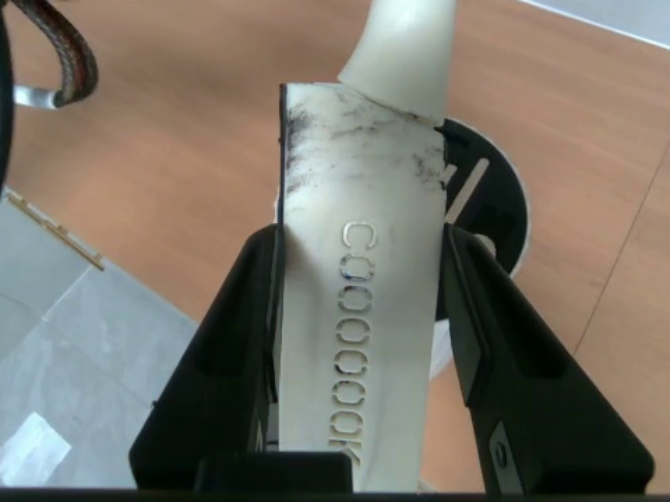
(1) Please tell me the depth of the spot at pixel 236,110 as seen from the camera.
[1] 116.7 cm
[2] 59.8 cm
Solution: 2
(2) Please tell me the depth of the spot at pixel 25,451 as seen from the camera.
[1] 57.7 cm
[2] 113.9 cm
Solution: 2
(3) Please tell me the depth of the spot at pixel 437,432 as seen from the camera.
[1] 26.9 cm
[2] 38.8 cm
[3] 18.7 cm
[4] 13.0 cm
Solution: 2
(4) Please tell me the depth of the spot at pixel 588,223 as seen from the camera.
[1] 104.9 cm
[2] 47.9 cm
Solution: 2
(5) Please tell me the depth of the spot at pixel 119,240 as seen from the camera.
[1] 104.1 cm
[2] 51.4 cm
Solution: 2
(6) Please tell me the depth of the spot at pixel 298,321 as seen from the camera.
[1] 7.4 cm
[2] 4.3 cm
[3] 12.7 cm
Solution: 3
